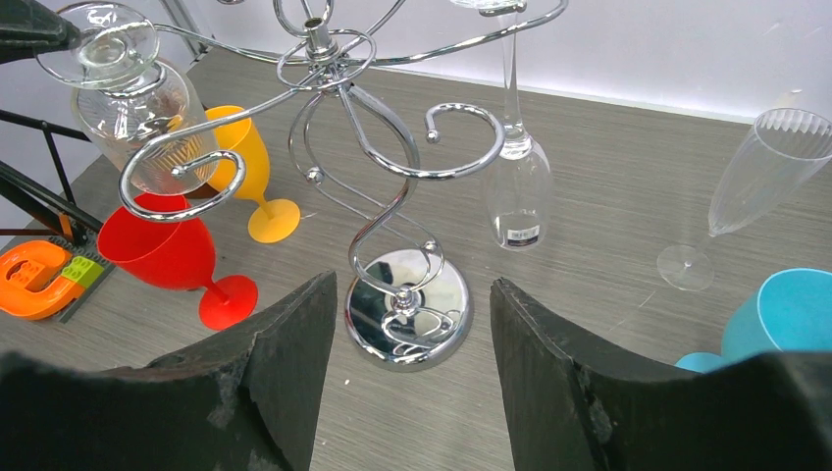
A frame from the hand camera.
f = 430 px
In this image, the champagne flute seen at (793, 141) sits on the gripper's right.
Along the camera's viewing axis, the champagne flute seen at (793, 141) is thirty-two centimetres out.
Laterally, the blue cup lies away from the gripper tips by twenty-eight centimetres to the right.
